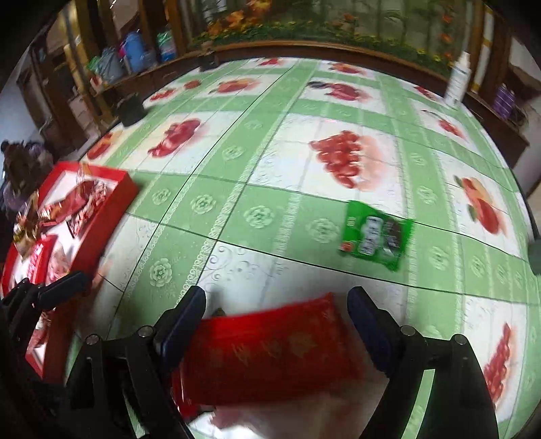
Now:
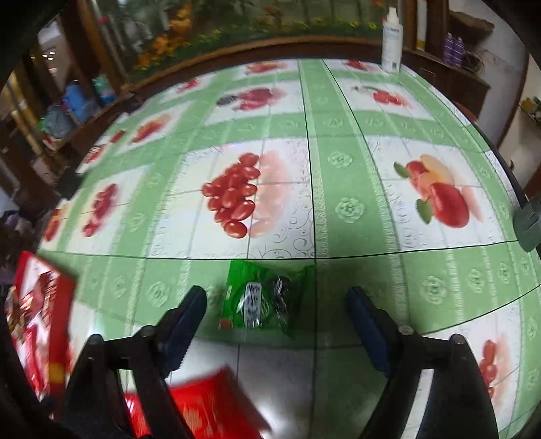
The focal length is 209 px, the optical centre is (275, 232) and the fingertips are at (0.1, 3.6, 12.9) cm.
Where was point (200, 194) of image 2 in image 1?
[307, 147]
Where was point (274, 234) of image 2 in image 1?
[377, 193]
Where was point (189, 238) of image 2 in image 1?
[300, 176]
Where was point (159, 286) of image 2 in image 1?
[261, 209]
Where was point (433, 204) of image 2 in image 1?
[478, 211]
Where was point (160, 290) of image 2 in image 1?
[263, 214]
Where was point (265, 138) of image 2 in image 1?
[361, 125]
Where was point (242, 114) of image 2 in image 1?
[335, 100]
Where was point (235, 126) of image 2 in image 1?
[331, 107]
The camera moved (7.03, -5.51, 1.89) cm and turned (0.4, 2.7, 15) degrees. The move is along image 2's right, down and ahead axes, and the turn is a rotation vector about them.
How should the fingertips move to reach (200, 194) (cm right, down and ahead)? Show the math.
Match in image 1: (307, 147)
Lens distortion: too large to triangulate
Depth ≈ 18.3 cm
Right of the camera ≈ -7.0 cm
Down from the camera ≈ -3.5 cm
From the fingertips = (right, down, depth) − fingertips = (-7.0, -3.5, 18.3) − (0.1, 3.6, 12.9) = (-7.1, -7.1, 5.4) cm
Between the fingers? no
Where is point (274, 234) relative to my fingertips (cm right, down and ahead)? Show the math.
Match in image 1: (377, 193)
Lens distortion: too large to triangulate
Depth ≈ 15.2 cm
Right of the camera = (x − centre x) × depth / focal length = (274 − 275) × 15.2 / 209 = -0.1 cm
Down from the camera = (y − centre y) × depth / focal length = (234 − 232) × 15.2 / 209 = 0.1 cm
From the fingertips = (right, down, depth) − fingertips = (-0.1, 0.1, 15.2) − (0.1, 3.6, 12.9) = (-0.2, -3.5, 2.3) cm
Between the fingers? no
